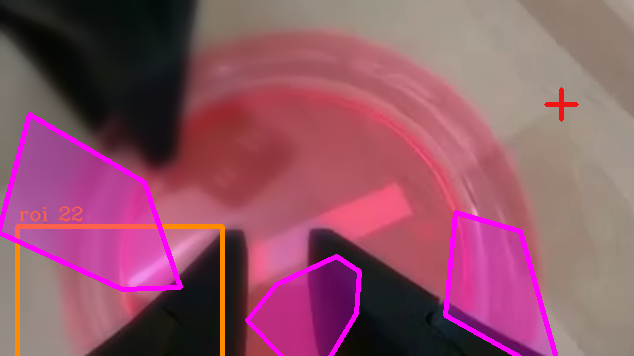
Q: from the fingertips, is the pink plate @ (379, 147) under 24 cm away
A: Yes.
